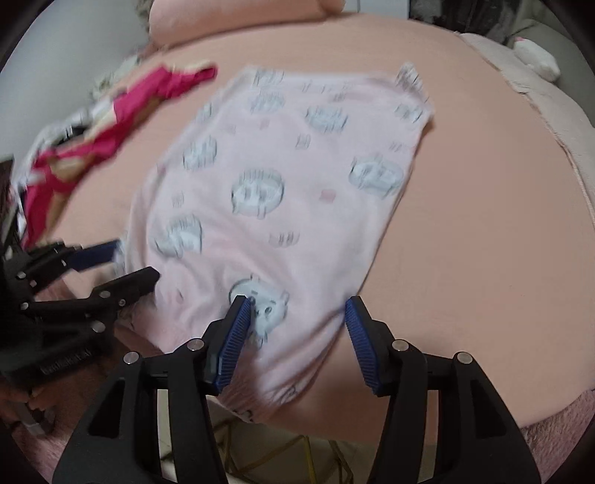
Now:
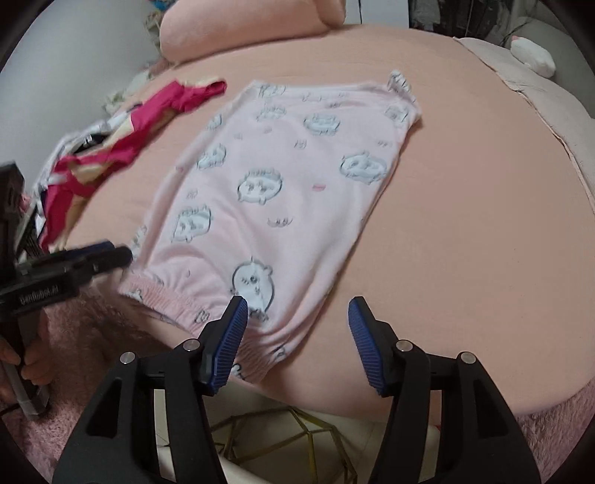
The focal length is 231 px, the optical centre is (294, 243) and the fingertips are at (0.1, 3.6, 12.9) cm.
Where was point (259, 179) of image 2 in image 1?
[256, 184]
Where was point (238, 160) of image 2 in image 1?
[232, 159]
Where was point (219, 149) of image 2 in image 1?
[210, 145]
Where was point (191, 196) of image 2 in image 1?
[177, 202]
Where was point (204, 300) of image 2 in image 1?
[199, 327]
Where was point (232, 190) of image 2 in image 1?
[226, 197]
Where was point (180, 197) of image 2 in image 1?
[165, 203]
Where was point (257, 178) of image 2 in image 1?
[254, 182]
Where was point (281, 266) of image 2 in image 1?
[288, 294]
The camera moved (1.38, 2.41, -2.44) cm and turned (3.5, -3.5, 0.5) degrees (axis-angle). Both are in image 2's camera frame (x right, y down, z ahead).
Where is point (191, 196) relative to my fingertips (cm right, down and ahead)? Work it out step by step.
In image 1: (177, 202)
Lens distortion: too large to triangulate
Depth ≈ 21.7 cm
Right of the camera ≈ -10.7 cm
Down from the camera ≈ -4.9 cm
From the fingertips = (right, down, depth) - fingertips = (-10.7, -4.9, 21.7) - (0.1, 3.6, 12.9) = (-10.8, -8.5, 8.8) cm
Between the fingers? no
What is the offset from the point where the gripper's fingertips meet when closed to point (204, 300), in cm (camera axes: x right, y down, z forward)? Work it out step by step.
In image 1: (199, 327)
Lens distortion: too large to triangulate
Depth ≈ 15.7 cm
Right of the camera ≈ -6.7 cm
Down from the camera ≈ 4.2 cm
From the fingertips = (right, down, depth) - fingertips = (-6.7, 4.2, 15.7) - (0.1, 3.6, 12.9) = (-6.8, 0.6, 2.8) cm
Between the fingers? no
